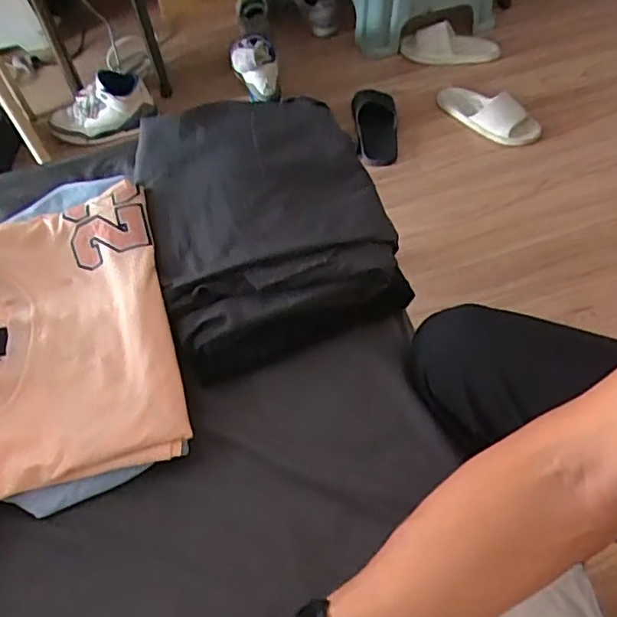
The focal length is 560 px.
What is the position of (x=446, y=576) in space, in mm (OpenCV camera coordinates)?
(86, 167, 350)

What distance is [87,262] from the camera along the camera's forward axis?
63.7cm

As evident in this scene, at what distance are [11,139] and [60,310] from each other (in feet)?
3.296

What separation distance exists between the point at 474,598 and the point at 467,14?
161.2 centimetres

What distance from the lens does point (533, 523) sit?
33.6 centimetres

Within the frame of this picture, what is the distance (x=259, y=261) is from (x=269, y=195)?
0.087 meters

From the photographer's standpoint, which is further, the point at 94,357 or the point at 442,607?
the point at 94,357

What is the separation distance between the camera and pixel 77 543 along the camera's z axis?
0.505 meters

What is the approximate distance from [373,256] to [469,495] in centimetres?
28.7

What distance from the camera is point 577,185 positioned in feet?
4.173

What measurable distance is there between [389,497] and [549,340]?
8.28 inches

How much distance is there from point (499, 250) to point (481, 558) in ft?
3.069

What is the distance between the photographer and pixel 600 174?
1.279 m

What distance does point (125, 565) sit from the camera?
49.0 cm

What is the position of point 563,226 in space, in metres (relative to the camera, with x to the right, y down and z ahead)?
(0.551, -0.178, 1.216)

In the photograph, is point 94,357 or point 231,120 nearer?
point 94,357

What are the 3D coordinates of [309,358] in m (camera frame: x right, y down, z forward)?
(0.001, 0.052, 0.588)

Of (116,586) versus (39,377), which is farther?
(39,377)

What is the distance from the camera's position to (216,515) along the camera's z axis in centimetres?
51.2

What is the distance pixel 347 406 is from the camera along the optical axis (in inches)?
21.81

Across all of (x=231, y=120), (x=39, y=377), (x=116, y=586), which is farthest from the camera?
(x=231, y=120)

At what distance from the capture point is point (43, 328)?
0.599 meters

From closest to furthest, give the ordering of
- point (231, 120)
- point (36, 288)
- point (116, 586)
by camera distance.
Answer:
point (116, 586), point (36, 288), point (231, 120)
